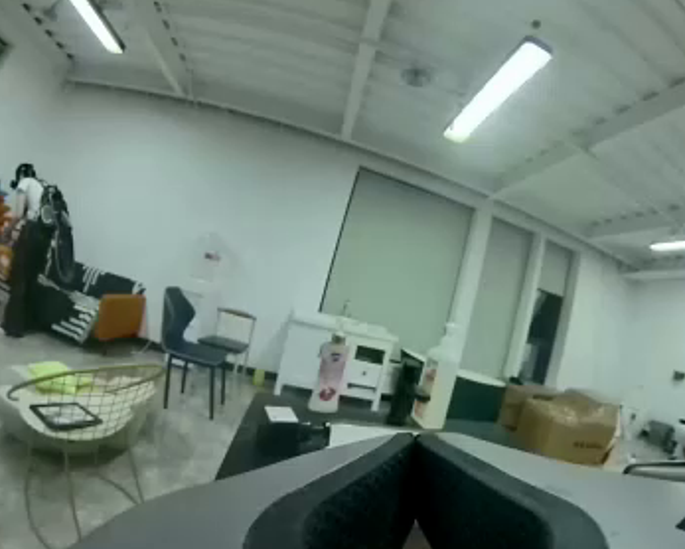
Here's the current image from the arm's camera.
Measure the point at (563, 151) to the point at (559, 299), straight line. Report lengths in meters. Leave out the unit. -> 2.54
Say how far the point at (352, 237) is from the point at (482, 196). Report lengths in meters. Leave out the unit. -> 1.79
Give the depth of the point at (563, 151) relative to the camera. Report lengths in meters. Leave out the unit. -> 2.17
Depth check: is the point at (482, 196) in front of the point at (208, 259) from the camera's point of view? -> No
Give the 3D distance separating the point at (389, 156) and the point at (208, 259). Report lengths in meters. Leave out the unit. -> 2.32
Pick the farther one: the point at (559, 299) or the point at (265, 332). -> point at (559, 299)
